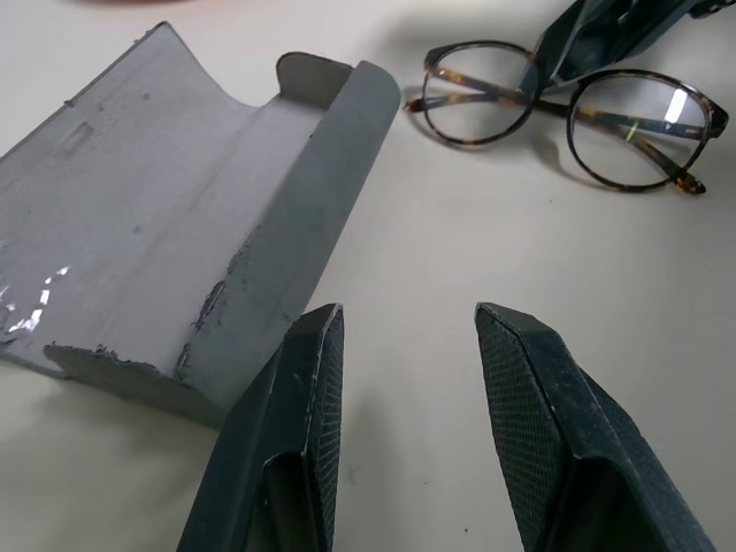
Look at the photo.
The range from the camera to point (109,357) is 11 centimetres.
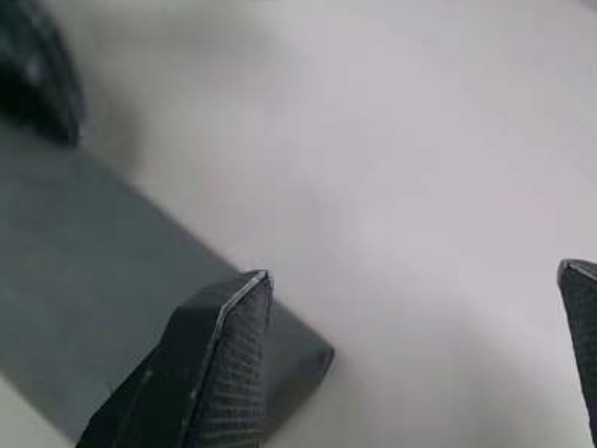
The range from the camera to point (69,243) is 15 centimetres.
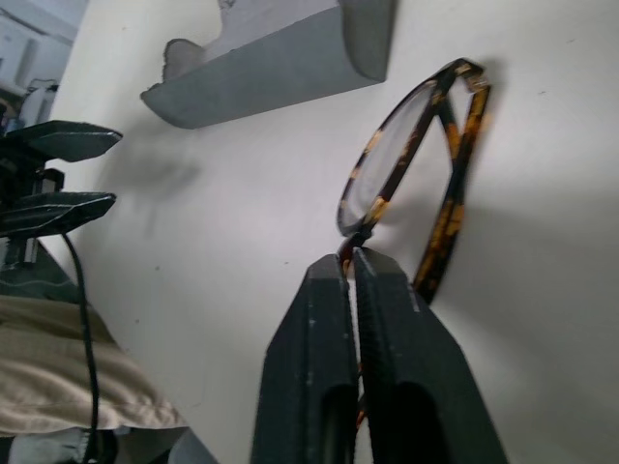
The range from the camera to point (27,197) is 19 centimetres.
